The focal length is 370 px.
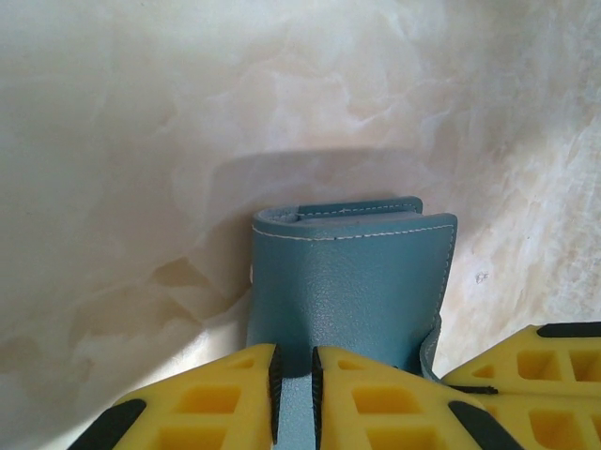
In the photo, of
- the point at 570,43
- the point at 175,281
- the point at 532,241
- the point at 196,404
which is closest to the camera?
the point at 196,404

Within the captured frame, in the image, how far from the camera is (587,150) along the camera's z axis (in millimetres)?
281

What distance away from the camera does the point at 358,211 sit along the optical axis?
0.122 meters

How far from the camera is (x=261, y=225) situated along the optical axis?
0.295 ft

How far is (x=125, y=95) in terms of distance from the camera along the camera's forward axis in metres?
0.077

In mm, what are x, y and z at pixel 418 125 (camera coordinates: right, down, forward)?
(47, -39, 141)

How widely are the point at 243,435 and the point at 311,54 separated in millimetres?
94

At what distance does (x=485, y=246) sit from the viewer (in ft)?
0.666

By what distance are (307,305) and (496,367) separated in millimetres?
63

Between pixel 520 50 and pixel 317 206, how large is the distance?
0.147m

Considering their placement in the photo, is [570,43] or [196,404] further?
[570,43]

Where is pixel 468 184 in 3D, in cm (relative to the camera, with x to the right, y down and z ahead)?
(8.3, -2.1, 17.5)

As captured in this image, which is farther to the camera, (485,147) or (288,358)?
(485,147)

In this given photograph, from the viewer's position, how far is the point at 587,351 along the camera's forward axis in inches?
4.08

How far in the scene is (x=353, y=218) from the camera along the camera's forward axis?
0.114 m

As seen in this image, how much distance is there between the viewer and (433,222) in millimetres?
110
